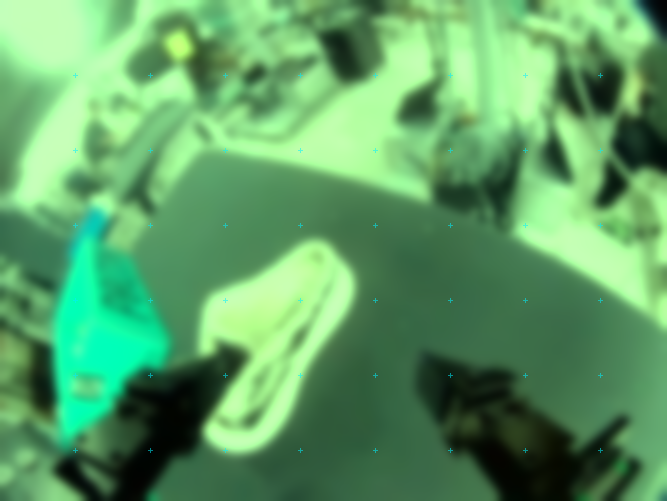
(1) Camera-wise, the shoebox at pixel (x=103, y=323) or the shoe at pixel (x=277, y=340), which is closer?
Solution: Pretty sure it's the shoe.
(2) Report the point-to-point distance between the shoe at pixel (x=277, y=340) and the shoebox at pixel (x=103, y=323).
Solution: Around 289 mm, point to point.
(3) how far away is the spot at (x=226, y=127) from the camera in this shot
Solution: Maybe 2386 mm.
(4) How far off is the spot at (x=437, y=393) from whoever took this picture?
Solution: That's 80 mm.
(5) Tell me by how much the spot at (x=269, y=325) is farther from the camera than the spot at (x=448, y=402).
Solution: Approximately 197 mm.
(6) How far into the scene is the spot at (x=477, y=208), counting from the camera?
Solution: About 904 mm.
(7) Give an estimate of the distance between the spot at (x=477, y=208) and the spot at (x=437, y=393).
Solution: ~1001 mm
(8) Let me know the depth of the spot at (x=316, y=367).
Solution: I'd say 262 mm.
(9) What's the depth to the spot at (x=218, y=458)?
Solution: About 241 mm.
